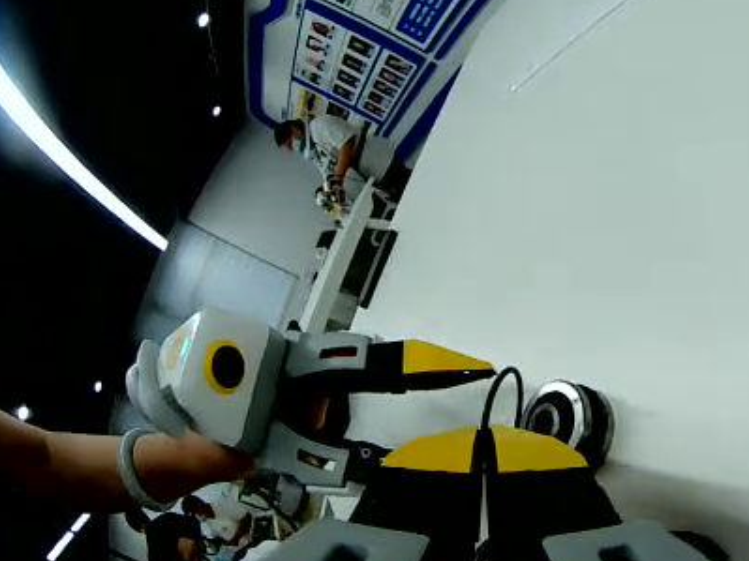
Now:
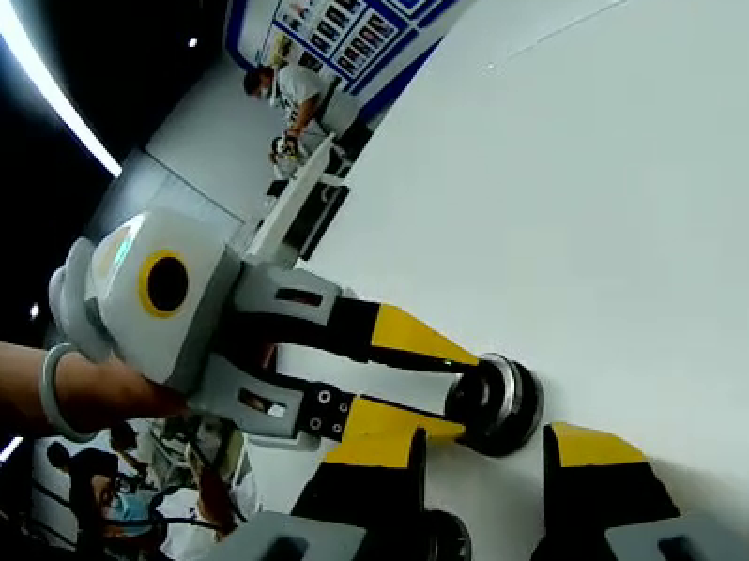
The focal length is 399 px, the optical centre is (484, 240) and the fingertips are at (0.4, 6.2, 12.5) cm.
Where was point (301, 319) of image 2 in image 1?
[344, 369]
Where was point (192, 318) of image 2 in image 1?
[253, 389]
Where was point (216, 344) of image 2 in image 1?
[276, 411]
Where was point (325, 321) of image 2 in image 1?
[364, 365]
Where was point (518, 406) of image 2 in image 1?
[589, 429]
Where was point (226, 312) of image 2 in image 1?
[281, 380]
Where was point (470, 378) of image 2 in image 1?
[538, 406]
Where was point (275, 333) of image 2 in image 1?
[325, 388]
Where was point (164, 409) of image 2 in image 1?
[238, 472]
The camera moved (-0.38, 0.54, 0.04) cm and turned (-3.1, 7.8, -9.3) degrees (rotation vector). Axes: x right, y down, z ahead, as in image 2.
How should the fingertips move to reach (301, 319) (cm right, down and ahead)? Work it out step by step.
Same point in image 1: (344, 369)
Lens distortion: too large to triangulate
Depth by eye ≈ 16.2 cm
Right of the camera ≈ -8.2 cm
Down from the camera ≈ 3.5 cm
From the fingertips = (right, down, depth) - fingertips = (-8.2, 3.5, 16.2) - (0.4, 6.2, 12.5) = (-8.6, -2.7, 3.7) cm
Between the fingers? no
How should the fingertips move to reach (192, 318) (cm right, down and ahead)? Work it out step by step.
Same point in image 1: (253, 389)
Lens distortion: too large to triangulate
Depth by eye ≈ 13.1 cm
Right of the camera ≈ -12.2 cm
Down from the camera ≈ 3.2 cm
From the fingertips = (right, down, depth) - fingertips = (-12.2, 3.2, 13.1) - (0.4, 6.2, 12.5) = (-12.6, -3.0, 0.6) cm
Between the fingers? no
